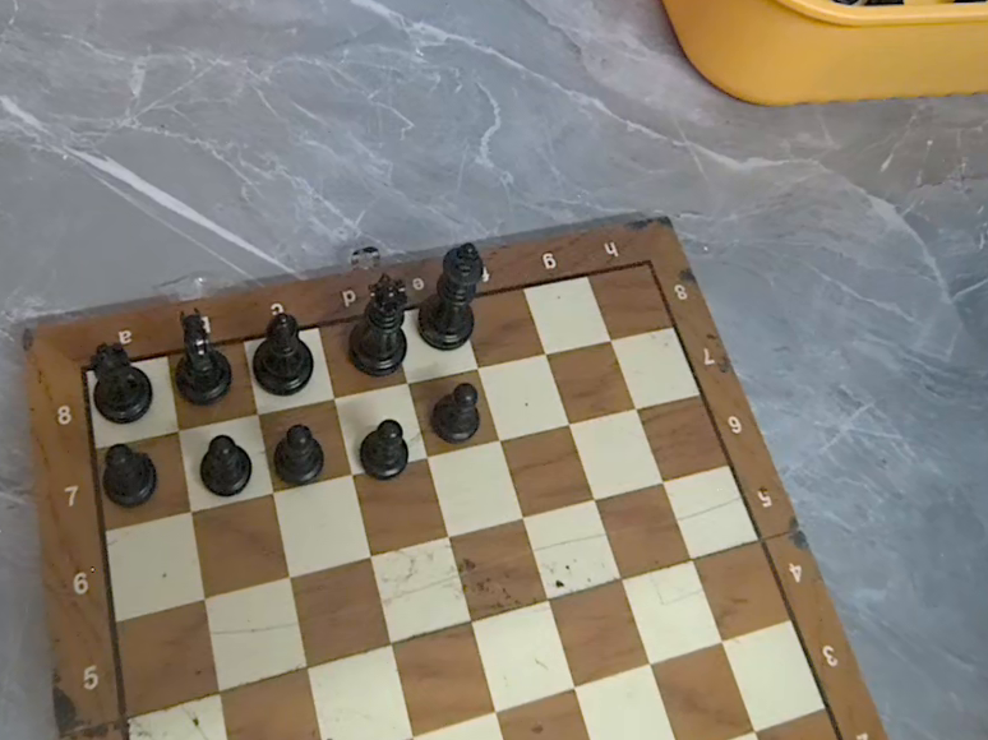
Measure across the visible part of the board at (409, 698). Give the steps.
True span ~ 24.1 cm
Edges: (59, 737), (849, 650)
Span in pixels = sqrt((849 - 59)**2 + (737 - 650)**2) = 795 px
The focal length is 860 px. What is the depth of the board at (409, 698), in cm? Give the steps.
Depth = focal length * true span / span in pixels = 860 * 24.1 / 795 = 26.1 cm
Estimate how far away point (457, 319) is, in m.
0.292
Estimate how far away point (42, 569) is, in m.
0.254
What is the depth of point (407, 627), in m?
0.261
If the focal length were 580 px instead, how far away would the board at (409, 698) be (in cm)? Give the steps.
Depth = focal length * true span / span in pixels = 580 * 24.1 / 795 = 17.6 cm
